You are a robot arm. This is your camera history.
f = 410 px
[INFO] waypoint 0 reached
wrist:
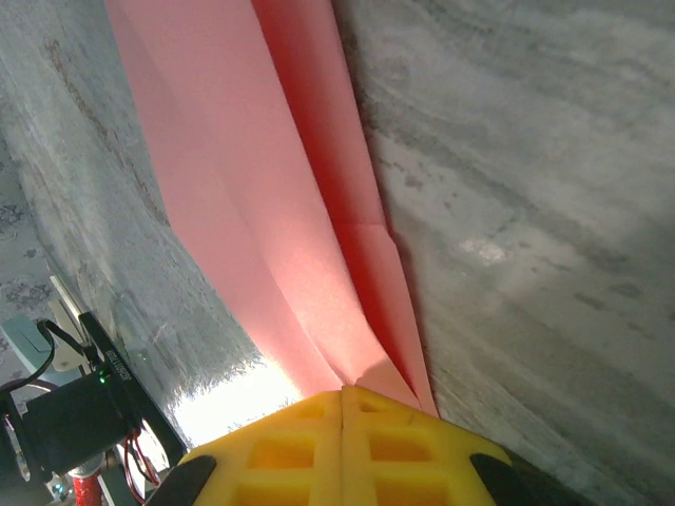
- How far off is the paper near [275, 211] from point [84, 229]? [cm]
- I get 24.0 centimetres.
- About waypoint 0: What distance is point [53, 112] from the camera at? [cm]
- It's roughly 22.7 centimetres from the lens.
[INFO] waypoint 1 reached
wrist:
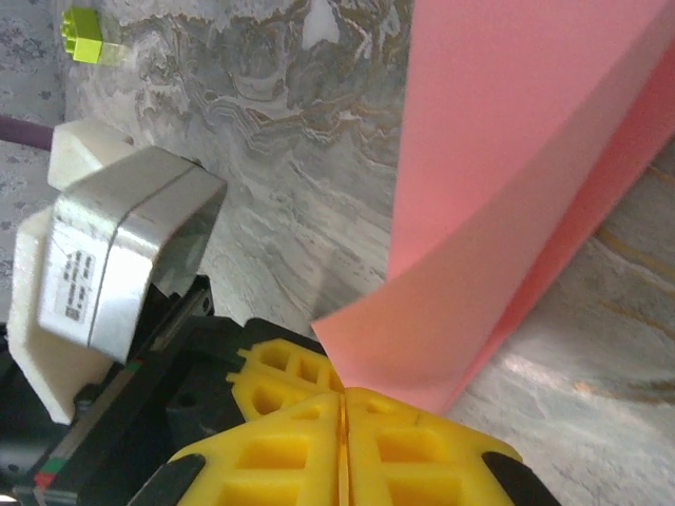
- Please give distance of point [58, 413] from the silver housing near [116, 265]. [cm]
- Straight line: 6.3 centimetres.
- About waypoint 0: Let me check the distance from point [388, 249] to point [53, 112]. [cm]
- It comes to 24.4 centimetres.
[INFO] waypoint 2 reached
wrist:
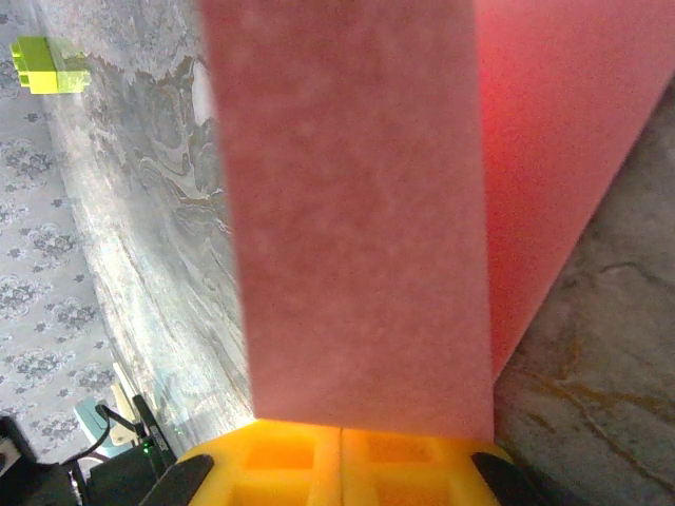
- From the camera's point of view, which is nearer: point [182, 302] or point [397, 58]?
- Point [397, 58] is in front.
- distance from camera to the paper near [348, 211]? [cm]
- It's about 4.9 centimetres away.
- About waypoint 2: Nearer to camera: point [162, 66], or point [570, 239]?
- Going with point [570, 239].
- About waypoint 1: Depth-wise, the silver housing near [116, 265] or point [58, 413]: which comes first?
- The silver housing near [116, 265] is closest.
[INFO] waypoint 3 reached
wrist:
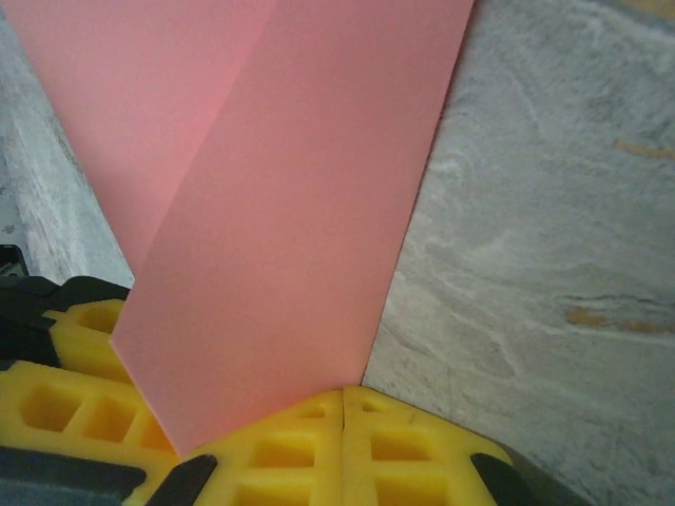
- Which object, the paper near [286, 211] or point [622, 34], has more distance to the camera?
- The paper near [286, 211] is the more distant one.
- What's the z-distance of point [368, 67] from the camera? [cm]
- About 6.2 centimetres.
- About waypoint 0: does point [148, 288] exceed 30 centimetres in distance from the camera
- No
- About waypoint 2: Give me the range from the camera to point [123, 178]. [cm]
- I'd estimate 23.7 centimetres.
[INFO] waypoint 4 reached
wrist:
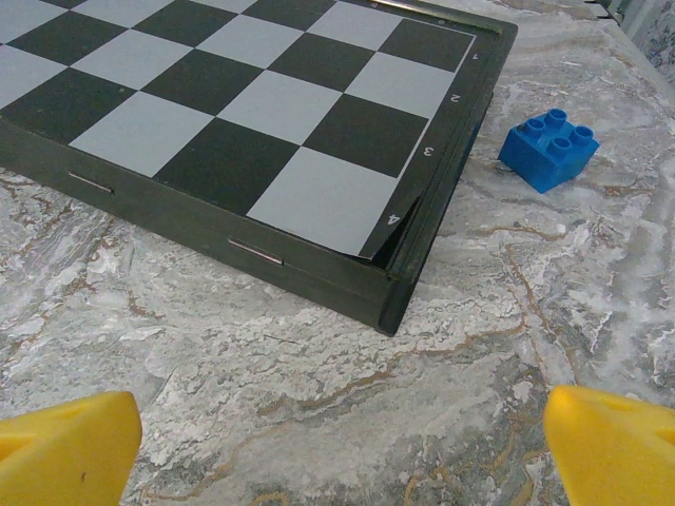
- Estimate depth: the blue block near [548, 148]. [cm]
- Estimated at 19.9 centimetres.
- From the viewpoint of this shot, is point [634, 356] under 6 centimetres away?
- No
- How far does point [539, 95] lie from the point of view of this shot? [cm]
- Its depth is about 25.9 centimetres.
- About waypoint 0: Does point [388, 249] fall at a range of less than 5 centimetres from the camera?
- No
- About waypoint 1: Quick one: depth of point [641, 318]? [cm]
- About 8.9 centimetres.
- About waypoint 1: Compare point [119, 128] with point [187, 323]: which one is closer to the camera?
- Going with point [187, 323].
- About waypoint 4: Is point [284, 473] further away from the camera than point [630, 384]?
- No
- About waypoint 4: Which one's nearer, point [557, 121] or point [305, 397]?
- Point [305, 397] is closest.
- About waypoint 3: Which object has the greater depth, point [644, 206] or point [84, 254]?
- Probably point [84, 254].
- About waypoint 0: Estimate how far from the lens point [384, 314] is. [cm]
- I'd say 7.3 centimetres.
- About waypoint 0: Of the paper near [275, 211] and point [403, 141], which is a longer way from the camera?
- It's the paper near [275, 211].
